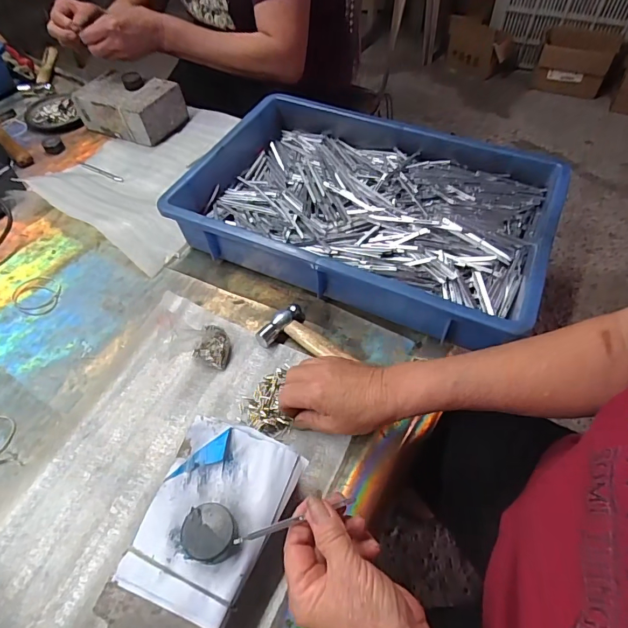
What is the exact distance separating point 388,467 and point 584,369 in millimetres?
187

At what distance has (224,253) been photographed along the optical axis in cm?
53.9

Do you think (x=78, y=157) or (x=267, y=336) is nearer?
(x=267, y=336)

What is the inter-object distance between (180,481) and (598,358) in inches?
13.47

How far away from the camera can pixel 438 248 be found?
1.603 ft

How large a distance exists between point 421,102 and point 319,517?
1.614 meters

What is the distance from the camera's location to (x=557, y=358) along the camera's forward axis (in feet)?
1.109

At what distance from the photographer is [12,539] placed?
354 millimetres

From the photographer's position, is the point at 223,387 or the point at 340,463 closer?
the point at 340,463

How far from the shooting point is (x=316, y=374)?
0.390m

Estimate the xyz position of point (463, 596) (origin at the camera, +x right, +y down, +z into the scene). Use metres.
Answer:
(0.267, 0.506, 0.766)

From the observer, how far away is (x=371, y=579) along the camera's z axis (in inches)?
10.52

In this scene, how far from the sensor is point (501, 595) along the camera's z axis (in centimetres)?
32.7

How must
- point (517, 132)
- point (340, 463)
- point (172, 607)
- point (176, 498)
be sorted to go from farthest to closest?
point (517, 132)
point (340, 463)
point (176, 498)
point (172, 607)

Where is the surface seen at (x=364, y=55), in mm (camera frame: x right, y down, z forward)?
(200, -1025, 1699)

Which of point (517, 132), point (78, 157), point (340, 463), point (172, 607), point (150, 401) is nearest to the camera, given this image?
point (172, 607)

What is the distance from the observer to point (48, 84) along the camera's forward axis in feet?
2.586

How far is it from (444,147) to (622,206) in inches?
39.47

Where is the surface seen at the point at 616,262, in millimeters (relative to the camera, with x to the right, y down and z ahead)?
(813, -140, 1152)

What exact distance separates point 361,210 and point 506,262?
0.180 metres

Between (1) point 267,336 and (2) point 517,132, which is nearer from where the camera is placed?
(1) point 267,336

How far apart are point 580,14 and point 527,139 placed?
44.3cm

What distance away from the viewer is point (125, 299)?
1.712 feet
